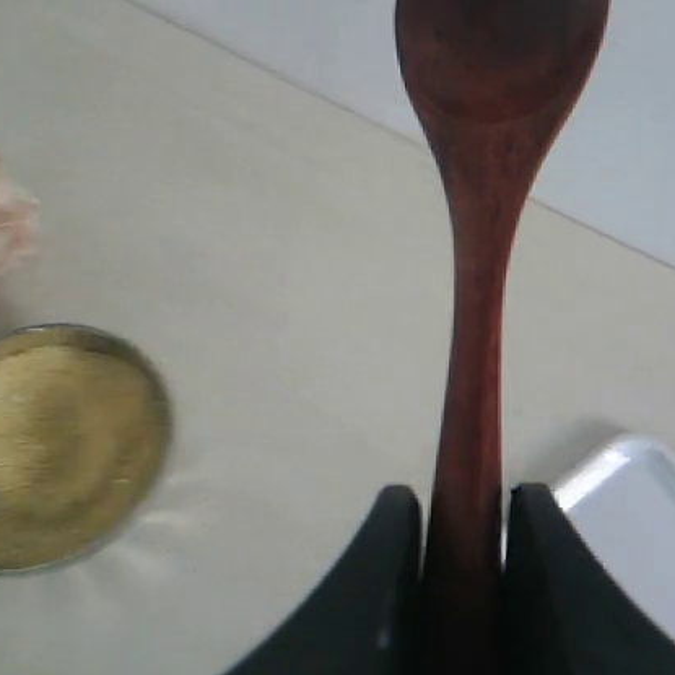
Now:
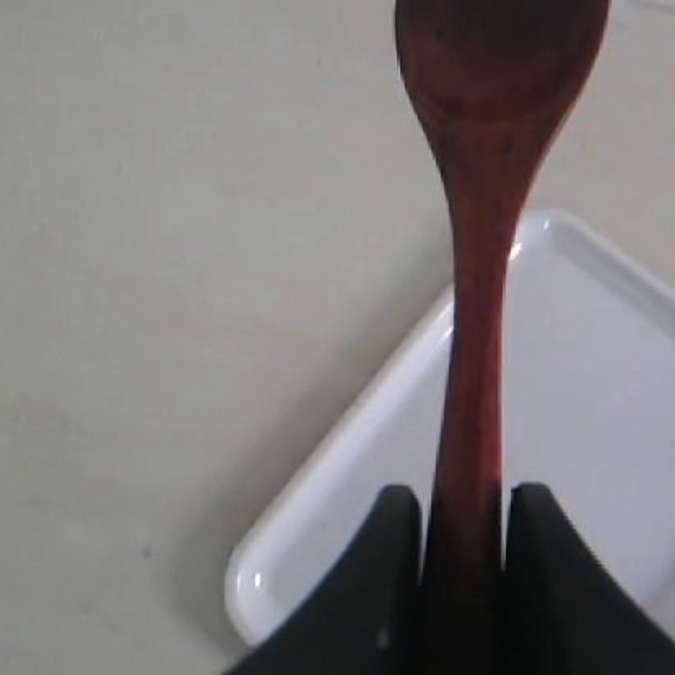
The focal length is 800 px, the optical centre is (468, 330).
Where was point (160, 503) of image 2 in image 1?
hidden
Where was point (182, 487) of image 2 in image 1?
hidden
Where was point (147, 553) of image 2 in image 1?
hidden
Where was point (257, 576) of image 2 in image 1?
out of view
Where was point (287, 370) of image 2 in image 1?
hidden
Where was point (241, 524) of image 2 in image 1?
hidden
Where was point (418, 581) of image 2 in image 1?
on the gripper
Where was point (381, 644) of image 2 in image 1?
on the gripper
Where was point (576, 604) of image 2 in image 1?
on the gripper
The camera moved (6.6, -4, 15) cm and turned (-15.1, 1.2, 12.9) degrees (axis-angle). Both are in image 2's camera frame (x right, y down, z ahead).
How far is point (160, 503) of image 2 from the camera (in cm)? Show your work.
Match in image 1: hidden, so can't triangulate
Depth ≈ 36.6 cm
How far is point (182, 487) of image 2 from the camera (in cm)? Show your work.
Match in image 1: hidden, so can't triangulate
Depth ≈ 36.9 cm
